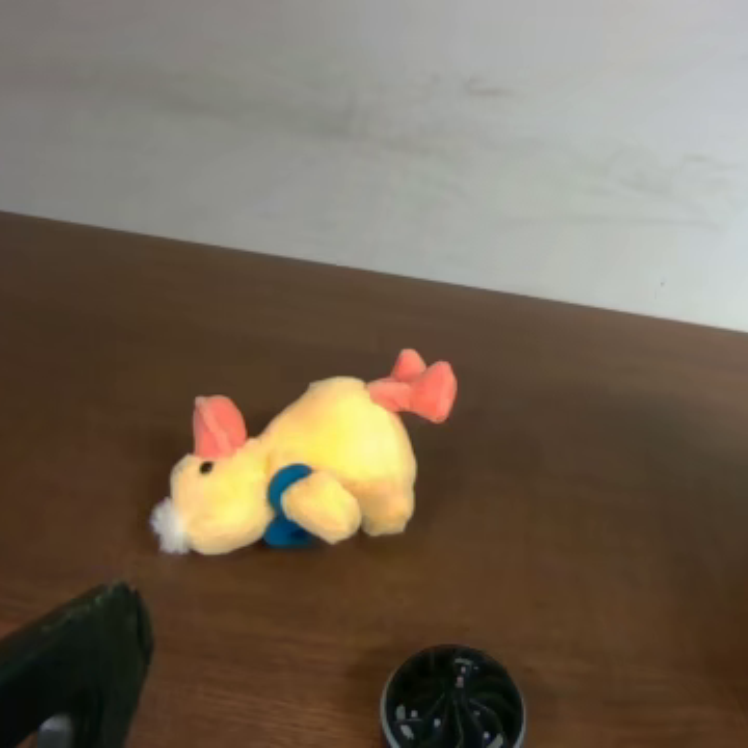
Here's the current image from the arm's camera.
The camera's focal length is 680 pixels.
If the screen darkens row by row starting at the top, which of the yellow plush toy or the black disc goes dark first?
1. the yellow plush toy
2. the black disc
1.
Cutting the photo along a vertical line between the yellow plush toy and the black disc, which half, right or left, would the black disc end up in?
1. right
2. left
1.
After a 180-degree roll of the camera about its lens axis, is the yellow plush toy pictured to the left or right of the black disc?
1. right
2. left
1.
